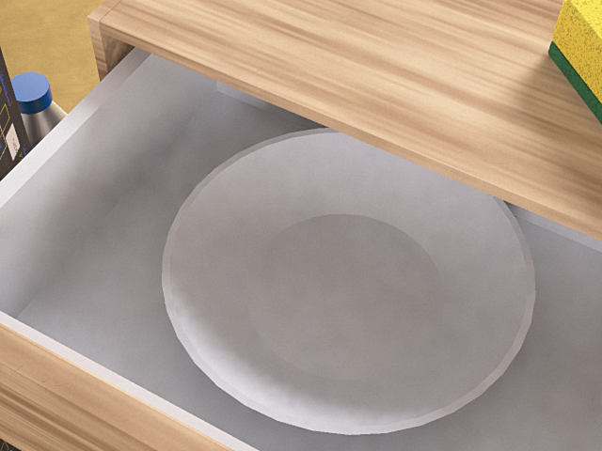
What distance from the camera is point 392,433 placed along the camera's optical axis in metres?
0.34

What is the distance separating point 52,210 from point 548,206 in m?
0.18

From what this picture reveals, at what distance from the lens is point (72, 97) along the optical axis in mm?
2048

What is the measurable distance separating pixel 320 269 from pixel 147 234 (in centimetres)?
7.6

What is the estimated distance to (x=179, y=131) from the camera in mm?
433

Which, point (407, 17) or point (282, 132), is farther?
point (282, 132)

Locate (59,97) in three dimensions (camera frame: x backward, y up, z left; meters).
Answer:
(-2.047, 0.279, 0.524)

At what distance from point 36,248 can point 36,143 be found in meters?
0.34

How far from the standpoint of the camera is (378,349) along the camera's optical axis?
1.186 ft

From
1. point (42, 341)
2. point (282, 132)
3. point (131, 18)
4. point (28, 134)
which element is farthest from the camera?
point (28, 134)

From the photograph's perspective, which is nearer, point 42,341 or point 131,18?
point 42,341

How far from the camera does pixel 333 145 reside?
0.40m

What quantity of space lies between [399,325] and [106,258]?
12.3 cm

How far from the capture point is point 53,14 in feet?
7.26

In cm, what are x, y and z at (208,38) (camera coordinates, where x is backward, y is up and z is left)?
(-35.7, 7.1, 3.5)

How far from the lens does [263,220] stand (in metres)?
0.39

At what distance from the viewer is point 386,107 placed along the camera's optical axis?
337 millimetres

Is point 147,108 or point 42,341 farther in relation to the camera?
point 147,108

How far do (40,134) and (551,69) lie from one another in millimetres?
439

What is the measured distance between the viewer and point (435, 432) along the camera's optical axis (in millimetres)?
345

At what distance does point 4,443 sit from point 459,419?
39.6 cm

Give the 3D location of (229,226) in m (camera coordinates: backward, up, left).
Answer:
(-0.386, -0.001, 0.029)

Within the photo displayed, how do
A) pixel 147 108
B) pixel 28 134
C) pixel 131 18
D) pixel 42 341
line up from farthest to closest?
pixel 28 134
pixel 147 108
pixel 131 18
pixel 42 341
